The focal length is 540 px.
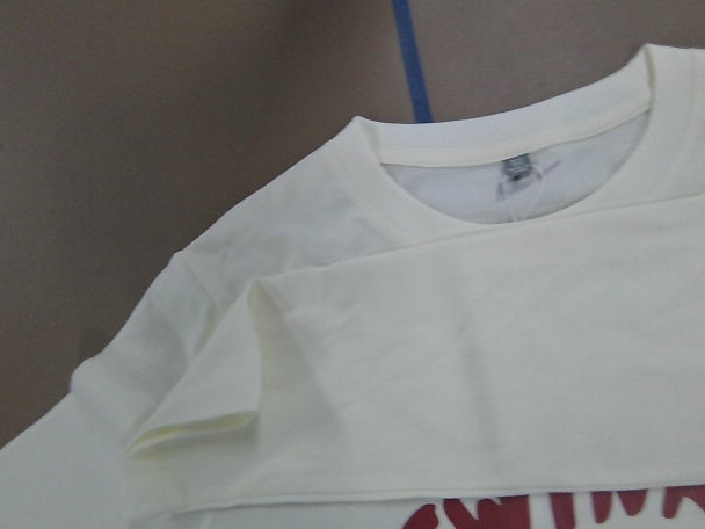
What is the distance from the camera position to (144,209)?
334 mm

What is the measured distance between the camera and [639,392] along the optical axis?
272 mm

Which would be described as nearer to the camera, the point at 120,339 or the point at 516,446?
the point at 516,446

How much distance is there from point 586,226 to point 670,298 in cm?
5.6

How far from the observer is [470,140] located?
1.022ft

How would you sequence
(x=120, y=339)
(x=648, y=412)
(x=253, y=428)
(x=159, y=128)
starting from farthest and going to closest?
(x=159, y=128), (x=120, y=339), (x=253, y=428), (x=648, y=412)

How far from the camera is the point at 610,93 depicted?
0.305m

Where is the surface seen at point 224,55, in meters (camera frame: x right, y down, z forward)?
(-0.083, -0.136, 0.347)

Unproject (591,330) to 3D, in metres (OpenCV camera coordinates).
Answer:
(0.125, 0.034, 0.282)

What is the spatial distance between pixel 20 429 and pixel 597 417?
0.327 metres

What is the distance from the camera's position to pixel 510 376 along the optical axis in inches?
11.13

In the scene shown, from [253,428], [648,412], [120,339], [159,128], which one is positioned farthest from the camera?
[159,128]

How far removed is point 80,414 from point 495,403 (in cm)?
23.7

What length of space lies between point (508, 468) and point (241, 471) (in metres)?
0.141

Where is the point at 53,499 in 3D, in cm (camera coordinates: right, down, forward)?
(-17.2, 13.5, 30.7)

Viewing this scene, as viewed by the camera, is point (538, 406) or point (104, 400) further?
point (104, 400)

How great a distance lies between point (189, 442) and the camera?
0.989 feet

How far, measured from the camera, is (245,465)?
0.294 metres

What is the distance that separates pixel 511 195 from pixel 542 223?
2.3 centimetres

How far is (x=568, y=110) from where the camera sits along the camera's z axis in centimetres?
30.7

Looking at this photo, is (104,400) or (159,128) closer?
(104,400)

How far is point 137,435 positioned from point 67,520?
2.43 inches

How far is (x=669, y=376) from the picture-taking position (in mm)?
271
